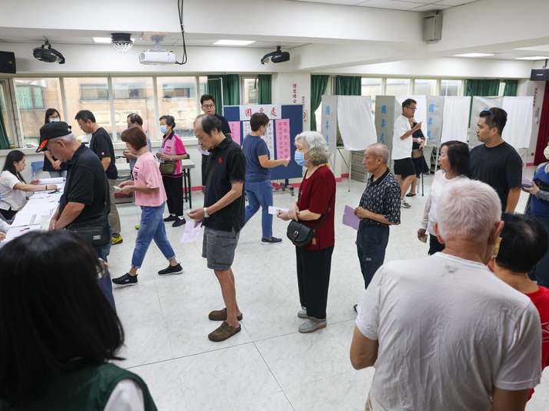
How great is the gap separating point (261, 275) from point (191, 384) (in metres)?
1.62

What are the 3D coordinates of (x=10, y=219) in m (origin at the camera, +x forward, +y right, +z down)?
(4.36, -2.88, 0.15)

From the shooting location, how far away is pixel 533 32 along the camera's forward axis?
12.5 feet

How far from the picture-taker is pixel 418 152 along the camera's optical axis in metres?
6.79

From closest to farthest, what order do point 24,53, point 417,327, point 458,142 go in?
point 417,327, point 458,142, point 24,53

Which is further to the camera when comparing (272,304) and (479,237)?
(272,304)

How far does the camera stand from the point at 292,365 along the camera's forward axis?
2582 millimetres

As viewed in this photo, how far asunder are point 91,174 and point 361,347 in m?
2.02

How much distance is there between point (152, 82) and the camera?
25.3ft

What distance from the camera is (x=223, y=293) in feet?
9.30

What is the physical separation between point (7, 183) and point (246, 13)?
3080 millimetres

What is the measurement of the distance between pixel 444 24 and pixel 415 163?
9.86 feet

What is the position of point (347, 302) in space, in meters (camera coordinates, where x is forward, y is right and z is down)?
(3.38, 0.62, 0.83)

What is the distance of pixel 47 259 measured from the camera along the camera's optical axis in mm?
713

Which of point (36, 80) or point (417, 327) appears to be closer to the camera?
point (417, 327)

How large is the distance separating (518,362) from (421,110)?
7.61 m

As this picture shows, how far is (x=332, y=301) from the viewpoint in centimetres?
339

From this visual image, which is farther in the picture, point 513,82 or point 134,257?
point 513,82

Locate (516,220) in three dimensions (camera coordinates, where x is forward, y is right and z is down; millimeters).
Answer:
(1462, 894, 57)

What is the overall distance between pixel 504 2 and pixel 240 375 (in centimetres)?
425

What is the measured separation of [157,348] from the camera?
276 cm

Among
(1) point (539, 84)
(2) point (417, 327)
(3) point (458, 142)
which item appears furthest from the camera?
(1) point (539, 84)

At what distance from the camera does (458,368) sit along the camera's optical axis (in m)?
1.06
